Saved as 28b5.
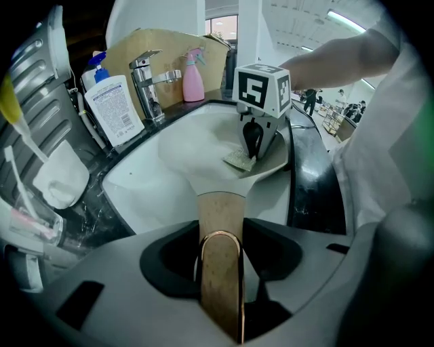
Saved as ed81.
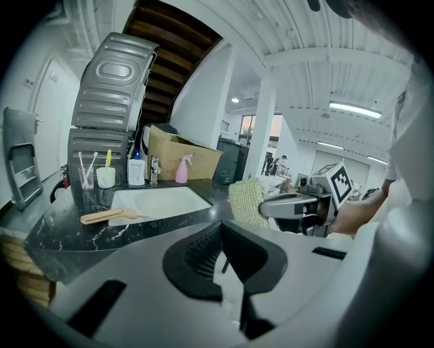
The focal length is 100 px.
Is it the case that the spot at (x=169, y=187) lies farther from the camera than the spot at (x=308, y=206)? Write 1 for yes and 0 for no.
1
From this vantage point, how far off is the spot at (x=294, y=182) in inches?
202.7
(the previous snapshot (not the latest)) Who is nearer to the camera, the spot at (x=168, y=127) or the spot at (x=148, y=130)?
spot at (x=148, y=130)
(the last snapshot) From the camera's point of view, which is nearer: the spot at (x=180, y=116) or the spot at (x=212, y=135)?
spot at (x=212, y=135)
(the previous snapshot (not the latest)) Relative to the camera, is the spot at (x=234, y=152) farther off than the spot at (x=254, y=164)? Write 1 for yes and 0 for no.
1
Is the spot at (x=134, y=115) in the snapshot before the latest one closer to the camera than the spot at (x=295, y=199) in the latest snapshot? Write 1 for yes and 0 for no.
0
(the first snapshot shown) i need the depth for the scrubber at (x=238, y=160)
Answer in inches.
10.5
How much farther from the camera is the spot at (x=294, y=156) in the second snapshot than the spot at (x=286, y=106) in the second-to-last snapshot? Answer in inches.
188.7
